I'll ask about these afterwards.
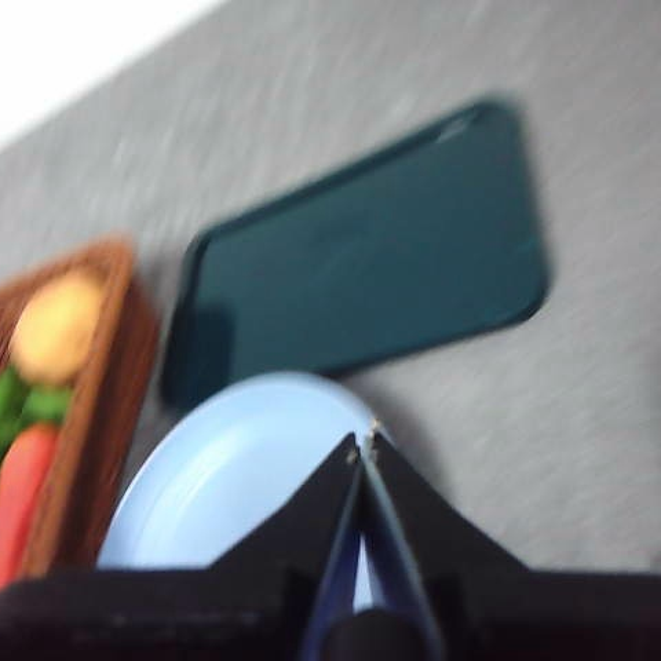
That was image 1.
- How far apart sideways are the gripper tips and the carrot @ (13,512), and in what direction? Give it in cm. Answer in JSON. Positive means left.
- {"left_cm": 21.3}
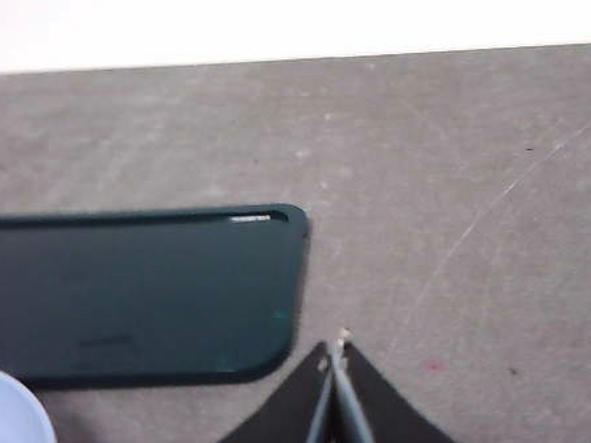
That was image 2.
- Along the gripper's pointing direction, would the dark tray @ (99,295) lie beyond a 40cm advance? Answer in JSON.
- {"estimate": false}
